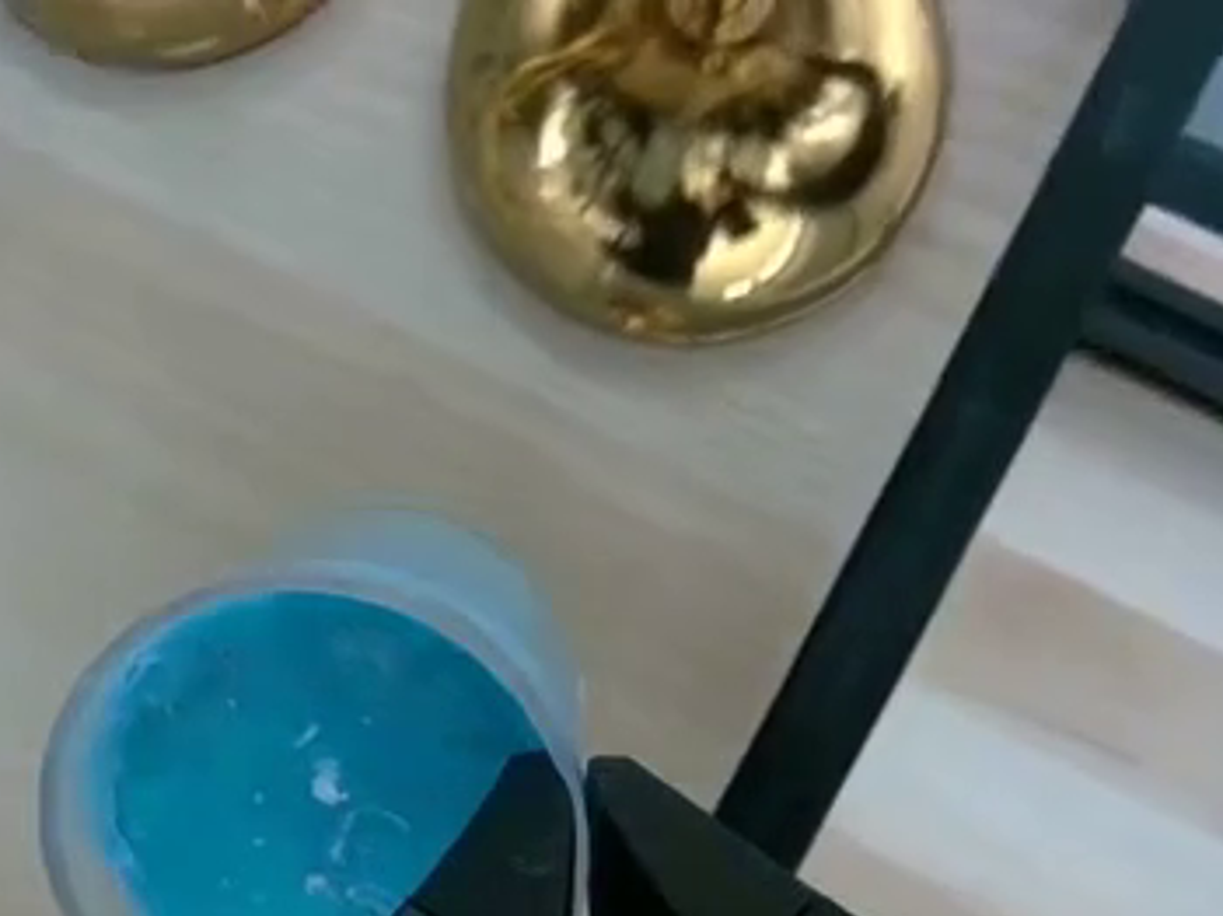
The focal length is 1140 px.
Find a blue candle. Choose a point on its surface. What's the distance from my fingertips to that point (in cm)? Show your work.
Where the fingertips would meet: at (600, 817), depth ≈ 10.9 cm
Blue candle: at (312, 732), depth ≈ 12.3 cm
Ahead = object depth - fingertip depth = 12.3 - 10.9 = 1.4 cm
Right of the fingertips ≈ -3.0 cm
Down from the fingertips ≈ -0.7 cm
Straight-line distance = √(ahead² + right² + down²) = √(1.4² + (-3.0)² + (-0.7)²) = 3.4 cm
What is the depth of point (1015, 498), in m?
0.298
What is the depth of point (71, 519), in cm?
16.5
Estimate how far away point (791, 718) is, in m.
0.125
